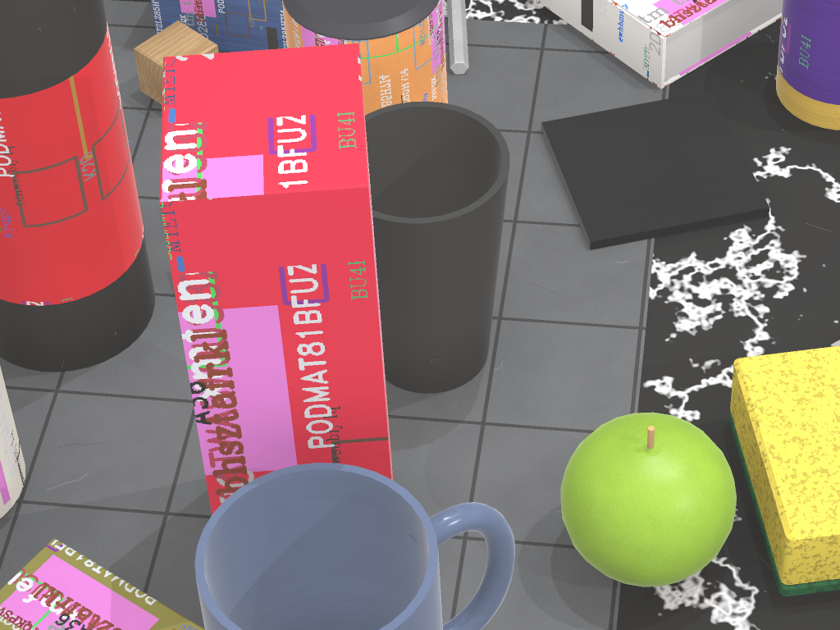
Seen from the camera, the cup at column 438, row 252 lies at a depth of 89.1 cm.
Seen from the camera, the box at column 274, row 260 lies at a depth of 75.3 cm.
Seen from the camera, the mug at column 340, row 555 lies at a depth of 82.9 cm.
